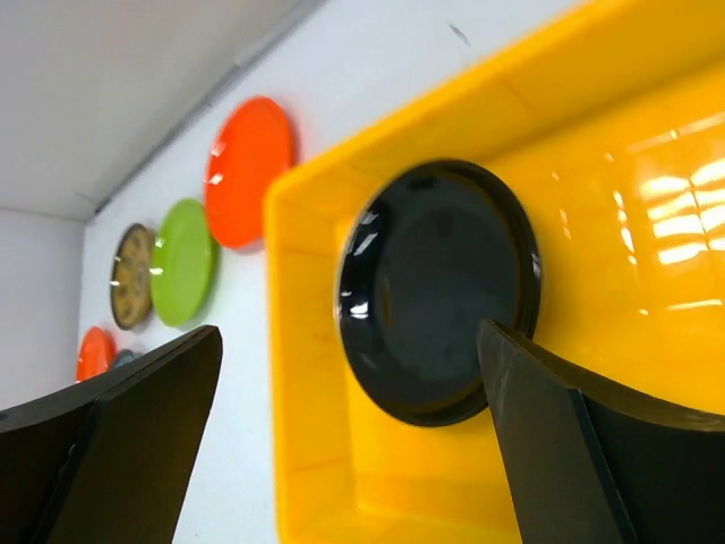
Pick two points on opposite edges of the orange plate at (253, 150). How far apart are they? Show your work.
Actual size ≈ 14.9 cm
Edges: (216, 239), (274, 102)
Size in the image = √((274 - 216)² + (239 - 102)²) = 149 px
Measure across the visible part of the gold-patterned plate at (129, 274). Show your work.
Actual size ≈ 14.9 cm
Edges: (129, 328), (133, 225)
Size in the image = √((133 - 129)² + (328 - 225)²) = 103 px
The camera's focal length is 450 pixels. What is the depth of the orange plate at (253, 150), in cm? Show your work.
Distance = focal length × actual size / size in the image = 450 × 14.9 / 149 = 45.0 cm
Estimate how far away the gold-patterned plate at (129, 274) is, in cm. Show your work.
Distance = focal length × actual size / size in the image = 450 × 14.9 / 103 = 65.1 cm
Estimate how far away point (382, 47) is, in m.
0.346
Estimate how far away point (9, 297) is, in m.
0.799
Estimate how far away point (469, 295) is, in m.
0.242
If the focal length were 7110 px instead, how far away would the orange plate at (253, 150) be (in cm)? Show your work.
Distance = focal length × actual size / size in the image = 7110 × 14.9 / 149 = 711.0 cm
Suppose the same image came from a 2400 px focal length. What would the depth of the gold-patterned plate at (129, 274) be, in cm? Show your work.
Distance = focal length × actual size / size in the image = 2400 × 14.9 / 103 = 347.2 cm
